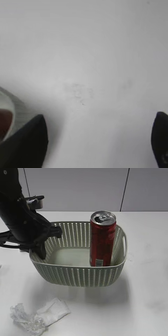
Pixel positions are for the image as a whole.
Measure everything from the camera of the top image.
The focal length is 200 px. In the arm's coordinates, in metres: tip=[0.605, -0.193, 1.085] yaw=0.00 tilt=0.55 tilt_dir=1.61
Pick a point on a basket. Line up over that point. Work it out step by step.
Basket: pixel (1, 98)
Going straight down, the gripper lands at: (100, 118)
Gap right in the picture: about -0.208 m
Gap up in the picture: about 0.043 m
Picture right, in the arm's axes = (cos(yaw), sin(yaw)) = (cos(0.00), sin(0.00)) = (1.000, 0.000)
Picture up, in the arm's axes = (-sin(yaw), cos(yaw)) = (0.000, 1.000)
Move = gap right * picture right + gap up * picture up = -0.208 * (1.000, 0.000) + 0.043 * (0.000, 1.000) = (-0.208, 0.043) m
Goal = tip + move = (0.605, -0.193) + (-0.208, 0.043) = (0.397, -0.150) m
Length of the move = sqrt((-0.208)^2 + 0.043^2) = 0.212 m
Lined up already (within 0.02 m)? 0.212 >= 0.02, so no
